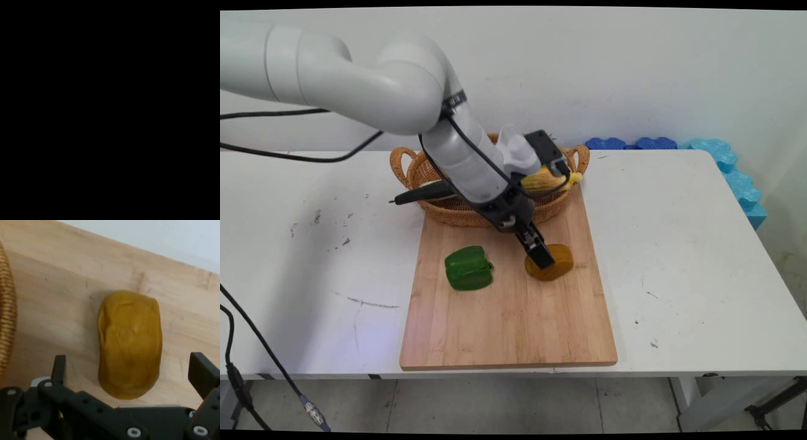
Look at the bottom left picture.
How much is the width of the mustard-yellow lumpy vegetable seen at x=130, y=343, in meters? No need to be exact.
0.05 meters
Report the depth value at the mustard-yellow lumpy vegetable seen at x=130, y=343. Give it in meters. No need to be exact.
0.24 meters
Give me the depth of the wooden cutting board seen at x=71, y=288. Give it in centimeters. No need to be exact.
28 centimeters
